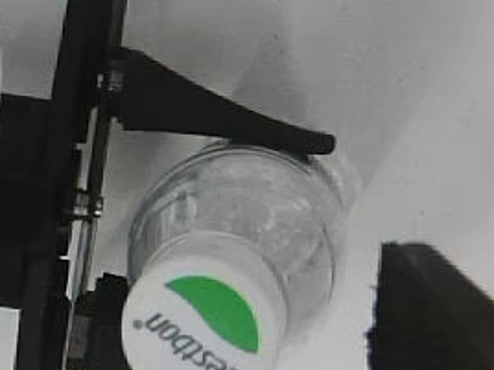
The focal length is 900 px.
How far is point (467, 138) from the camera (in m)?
0.34
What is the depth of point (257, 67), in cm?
34.9
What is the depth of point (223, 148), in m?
0.26
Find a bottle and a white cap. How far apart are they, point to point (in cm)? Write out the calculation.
Bottle: pixel (235, 254), depth ≈ 18.0 cm
White cap: pixel (207, 304), depth ≈ 17.5 cm
Gap across the image ≈ 1.0 cm
Depth gap = 18.0 - 17.5 = 0.5 cm
Total distance = √(gap across the image² + depth gap²) = √(1.0² + 0.5²) = 1.1 cm
